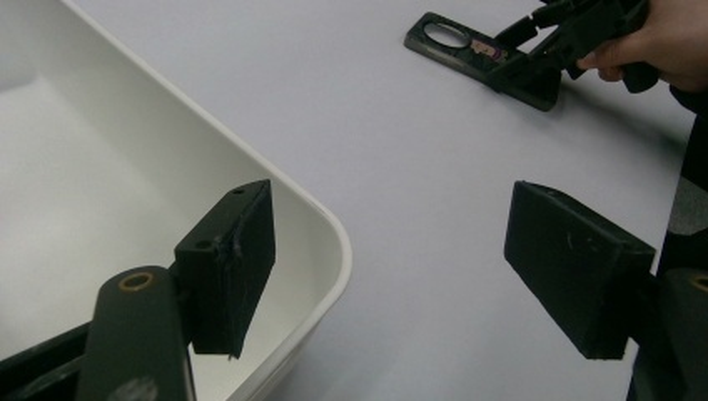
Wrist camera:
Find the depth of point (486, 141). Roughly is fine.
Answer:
Its depth is about 31 centimetres.
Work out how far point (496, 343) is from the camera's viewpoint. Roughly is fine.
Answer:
It's about 20 centimetres away.
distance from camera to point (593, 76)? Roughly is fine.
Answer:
Roughly 42 centimetres.
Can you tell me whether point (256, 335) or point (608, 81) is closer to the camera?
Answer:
Point (256, 335) is the nearer one.
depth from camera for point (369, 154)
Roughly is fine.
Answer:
It's about 27 centimetres away.
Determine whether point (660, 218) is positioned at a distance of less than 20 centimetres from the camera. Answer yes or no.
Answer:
No
